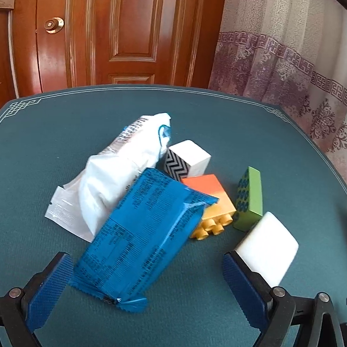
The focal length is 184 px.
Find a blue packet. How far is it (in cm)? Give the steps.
Pixel: (144, 234)
Opposite edges: (108, 218), (171, 260)
Size in pixels = √((171 - 108)² + (260 - 218)²) = 76 px
Real size ≈ 4.8 cm
Distance = focal length × real size / size in pixels = 184 × 4.8 / 76 = 11.6 cm
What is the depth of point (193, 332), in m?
0.100
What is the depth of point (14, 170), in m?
0.174
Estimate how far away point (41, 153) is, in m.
0.194
